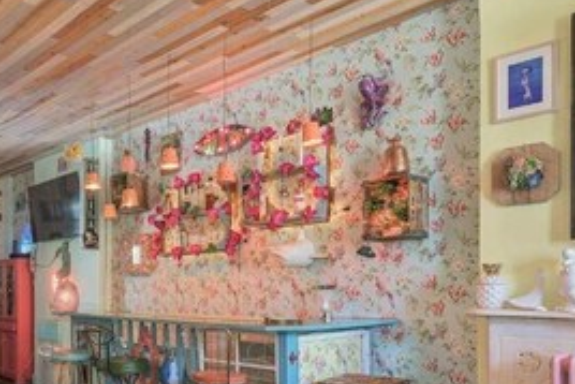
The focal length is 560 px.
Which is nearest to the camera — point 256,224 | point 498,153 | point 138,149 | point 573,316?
point 573,316

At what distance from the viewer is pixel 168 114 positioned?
548 cm

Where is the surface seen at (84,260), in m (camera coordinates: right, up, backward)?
(-2.31, -0.76, -6.02)

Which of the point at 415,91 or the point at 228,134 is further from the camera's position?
the point at 228,134

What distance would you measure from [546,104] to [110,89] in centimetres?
310

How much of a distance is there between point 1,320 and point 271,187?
480 centimetres

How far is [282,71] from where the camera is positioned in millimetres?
4692

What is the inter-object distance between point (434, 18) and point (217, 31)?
1.33 metres

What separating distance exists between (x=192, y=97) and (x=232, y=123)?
0.47 meters

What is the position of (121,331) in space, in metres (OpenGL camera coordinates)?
(-1.29, -1.07, -4.08)

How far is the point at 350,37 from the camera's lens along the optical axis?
426 centimetres

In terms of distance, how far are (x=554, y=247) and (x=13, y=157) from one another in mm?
5994

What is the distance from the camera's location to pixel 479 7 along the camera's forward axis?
3664 millimetres

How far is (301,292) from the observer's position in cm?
433

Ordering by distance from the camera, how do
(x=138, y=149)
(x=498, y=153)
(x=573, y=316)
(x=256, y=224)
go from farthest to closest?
1. (x=138, y=149)
2. (x=256, y=224)
3. (x=498, y=153)
4. (x=573, y=316)

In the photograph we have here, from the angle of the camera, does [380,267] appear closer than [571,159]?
No

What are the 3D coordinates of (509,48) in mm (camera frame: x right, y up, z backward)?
(1099, 710, -3505)

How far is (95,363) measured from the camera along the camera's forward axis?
378 cm

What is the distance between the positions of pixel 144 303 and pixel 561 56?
152 inches

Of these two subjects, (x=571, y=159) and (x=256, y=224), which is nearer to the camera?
(x=571, y=159)

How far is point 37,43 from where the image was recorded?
147 inches

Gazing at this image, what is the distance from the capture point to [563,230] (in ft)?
10.6

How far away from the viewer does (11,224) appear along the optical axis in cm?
779
